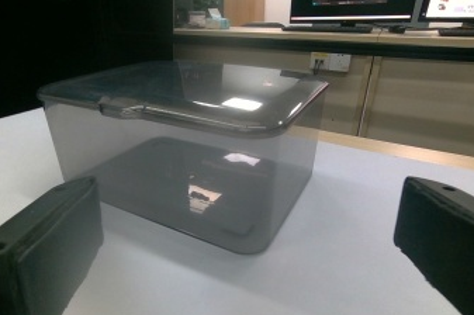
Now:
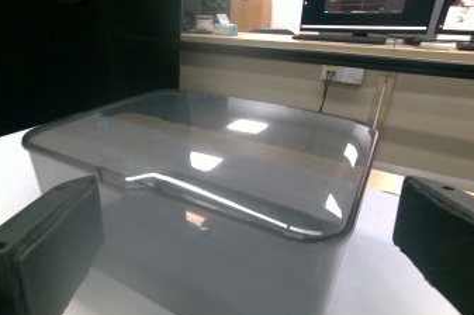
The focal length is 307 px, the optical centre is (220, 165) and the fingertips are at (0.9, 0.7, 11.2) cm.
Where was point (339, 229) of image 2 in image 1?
[279, 123]
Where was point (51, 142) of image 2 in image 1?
[59, 91]
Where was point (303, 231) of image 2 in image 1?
[252, 127]
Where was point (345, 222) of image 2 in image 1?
[284, 119]
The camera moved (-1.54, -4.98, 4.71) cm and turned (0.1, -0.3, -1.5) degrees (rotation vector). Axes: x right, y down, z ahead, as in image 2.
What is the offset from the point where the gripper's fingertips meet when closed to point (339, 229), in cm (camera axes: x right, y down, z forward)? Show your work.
In image 1: (279, 123)
Lens distortion: small
Corrected for the turn = (279, 123) rotated by (-0.1, 0.3, 1.5) degrees = (282, 125)
Parallax in y = 125 - 229 = -104 px
Pixels from centre = 125 - 165 = -40 px
Depth = (focal length * move down - pixels from centre * move ahead) / parallax = (307 * (-4.98) - (-40) * 4.71) / (-104) = (-1528.86 - (-188.4)) / (-104) = -1340.46 / (-104) = 12.9 cm
Right of the camera = (x - centre x) * depth / focal length = (339 - 220) * 12.9 / 307 = 5.0 cm
Down from the camera = (y - centre y) * depth / focal length = (229 - 165) * 12.9 / 307 = 2.7 cm
Offset = (right, down, depth) - fingertips = (5.0, 2.7, 12.9) - (0.9, 0.7, 11.2) = (4.1, 2.0, 1.7) cm
Would closing now pinch that exact spot? no
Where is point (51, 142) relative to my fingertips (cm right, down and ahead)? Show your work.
In image 1: (59, 91)
Lens distortion: small
Corrected for the turn = (59, 91) rotated by (-0.1, 0.3, 1.5) degrees = (63, 88)
Parallax in y = 88 - 142 = -54 px
Pixels from centre = 88 - 165 = -77 px
Depth = (focal length * move down - pixels from centre * move ahead) / parallax = (307 * (-4.98) - (-77) * 4.71) / (-54) = (-1528.86 - (-362.67)) / (-54) = -1166.19 / (-54) = 21.6 cm
Right of the camera = (x - centre x) * depth / focal length = (51 - 220) * 21.6 / 307 = -11.9 cm
Down from the camera = (y - centre y) * depth / focal length = (142 - 165) * 21.6 / 307 = -1.6 cm
Offset = (right, down, depth) - fingertips = (-11.9, -1.6, 21.6) - (0.9, 0.7, 11.2) = (-12.8, -2.3, 10.4) cm
Would closing now pinch that exact spot? no
